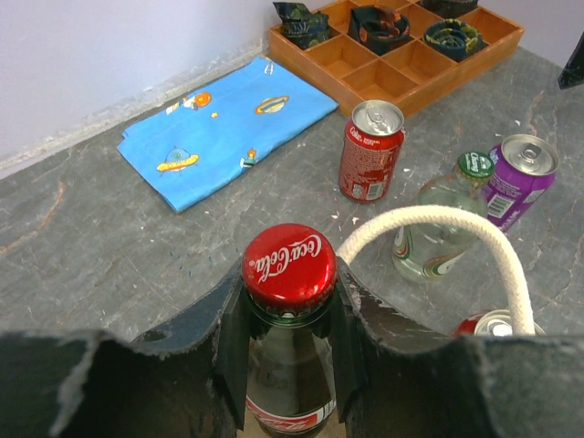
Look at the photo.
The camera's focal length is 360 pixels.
the red crown cap at pixel column 289, row 266_width (mm): 27
the red crown cap at pixel column 289, row 266 distance to camera (mm): 100
